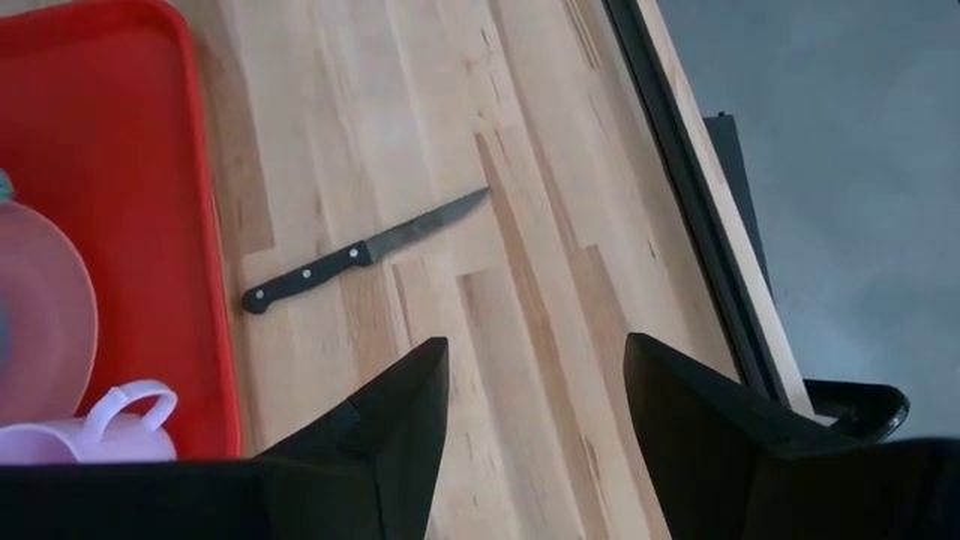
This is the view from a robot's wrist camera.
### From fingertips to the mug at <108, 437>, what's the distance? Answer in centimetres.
approx. 32.7 centimetres

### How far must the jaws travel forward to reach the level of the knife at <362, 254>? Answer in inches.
approx. 10.4 inches

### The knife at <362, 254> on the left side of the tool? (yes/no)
yes

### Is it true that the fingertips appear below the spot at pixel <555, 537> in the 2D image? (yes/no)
no

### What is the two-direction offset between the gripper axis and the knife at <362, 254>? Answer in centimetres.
left: 10.9 centimetres, then down: 6.4 centimetres

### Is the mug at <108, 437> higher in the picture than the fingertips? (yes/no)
no

